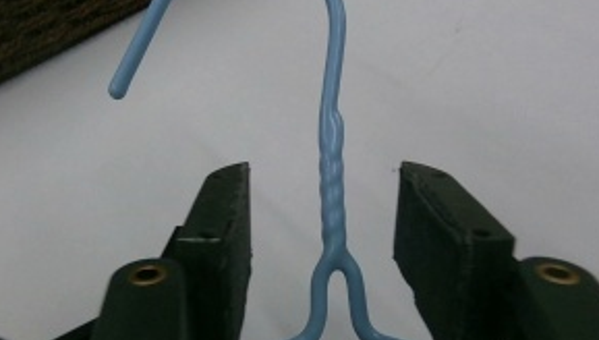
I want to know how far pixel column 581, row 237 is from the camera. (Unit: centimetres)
17.2 centimetres
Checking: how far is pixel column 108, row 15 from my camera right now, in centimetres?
28.3 centimetres
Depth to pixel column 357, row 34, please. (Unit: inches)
10.4 inches
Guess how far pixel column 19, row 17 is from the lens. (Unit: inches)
9.8 inches
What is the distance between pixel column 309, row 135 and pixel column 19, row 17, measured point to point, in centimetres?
18.0 centimetres
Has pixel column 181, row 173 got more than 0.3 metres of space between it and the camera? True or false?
false
